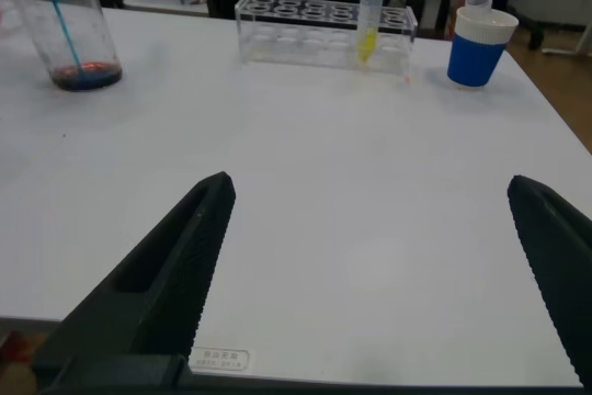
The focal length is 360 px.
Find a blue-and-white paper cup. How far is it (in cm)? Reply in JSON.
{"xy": [485, 29], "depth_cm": 43.1}
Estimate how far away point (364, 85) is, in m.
0.48
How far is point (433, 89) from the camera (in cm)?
48.5
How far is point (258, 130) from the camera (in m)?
0.38
